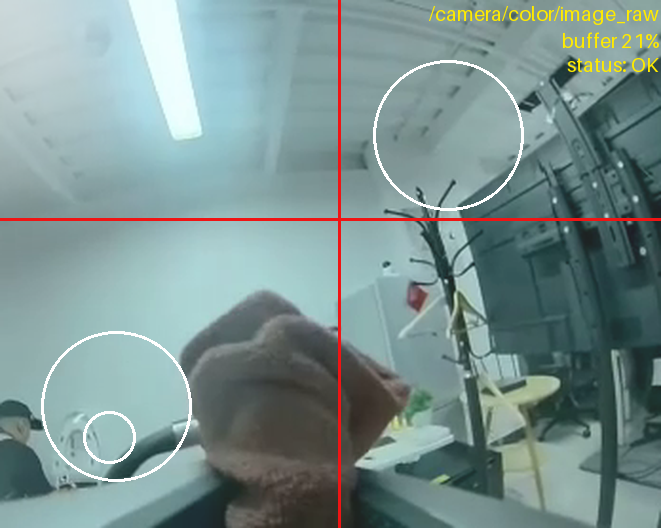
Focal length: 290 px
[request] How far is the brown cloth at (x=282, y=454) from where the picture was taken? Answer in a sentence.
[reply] The scene depth at the brown cloth at (x=282, y=454) is 0.06 m.
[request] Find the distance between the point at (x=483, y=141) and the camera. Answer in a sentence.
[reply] The point at (x=483, y=141) is at a depth of 2.89 m.
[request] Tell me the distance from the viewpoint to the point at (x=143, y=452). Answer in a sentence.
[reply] The distance from the camera to the point at (x=143, y=452) is 0.11 m.
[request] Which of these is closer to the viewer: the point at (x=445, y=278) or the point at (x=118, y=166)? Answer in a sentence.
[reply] Checking the point at (x=445, y=278) against the point at (x=118, y=166), the one with less depth is the point at (x=445, y=278).
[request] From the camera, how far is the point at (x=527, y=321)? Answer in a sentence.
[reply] The distance from the camera to the point at (x=527, y=321) is 0.97 m.
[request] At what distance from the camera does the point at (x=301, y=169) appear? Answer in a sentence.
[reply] The depth of the point at (x=301, y=169) is 2.49 m.
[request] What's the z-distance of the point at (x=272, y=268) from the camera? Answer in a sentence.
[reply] The point at (x=272, y=268) sits 2.11 m from the camera.
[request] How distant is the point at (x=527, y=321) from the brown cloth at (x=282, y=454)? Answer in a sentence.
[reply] The straight-line distance between the brown cloth at (x=282, y=454) and the point at (x=527, y=321) is 1.19 m.
